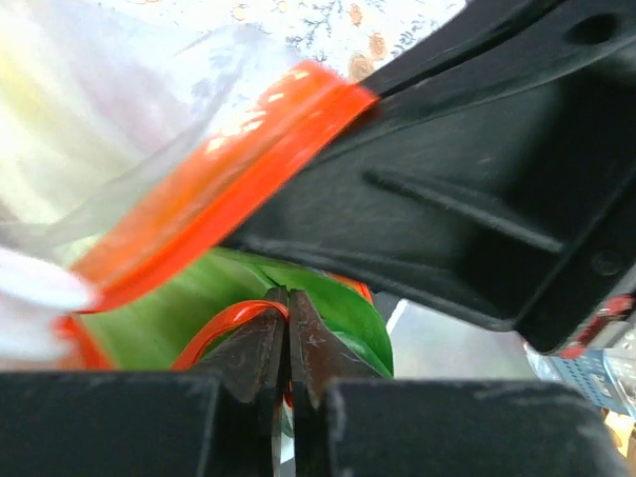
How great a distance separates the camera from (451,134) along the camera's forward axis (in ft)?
0.299

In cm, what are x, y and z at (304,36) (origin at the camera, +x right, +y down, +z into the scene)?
(-1.2, -17.8, 39.9)

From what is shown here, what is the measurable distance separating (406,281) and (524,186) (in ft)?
0.112

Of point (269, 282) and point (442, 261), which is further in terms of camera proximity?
point (269, 282)

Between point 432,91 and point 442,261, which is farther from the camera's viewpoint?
point 442,261

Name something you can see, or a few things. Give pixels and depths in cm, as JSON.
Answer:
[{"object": "orange-red zipper", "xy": [265, 163], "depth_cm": 8.4}]

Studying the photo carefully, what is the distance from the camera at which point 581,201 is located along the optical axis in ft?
0.324

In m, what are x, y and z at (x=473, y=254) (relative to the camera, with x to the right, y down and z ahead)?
(0.037, 0.004, 0.112)

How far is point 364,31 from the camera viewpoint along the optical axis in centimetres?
45.1

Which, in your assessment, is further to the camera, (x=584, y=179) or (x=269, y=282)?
(x=269, y=282)

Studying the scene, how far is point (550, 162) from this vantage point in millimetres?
103

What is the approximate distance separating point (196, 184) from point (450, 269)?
0.063m

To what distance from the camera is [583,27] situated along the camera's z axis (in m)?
0.084

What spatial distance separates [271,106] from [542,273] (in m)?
0.071

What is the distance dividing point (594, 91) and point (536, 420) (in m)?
0.085

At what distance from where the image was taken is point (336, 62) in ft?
1.394

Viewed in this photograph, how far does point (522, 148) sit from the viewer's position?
99mm

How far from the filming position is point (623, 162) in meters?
0.094
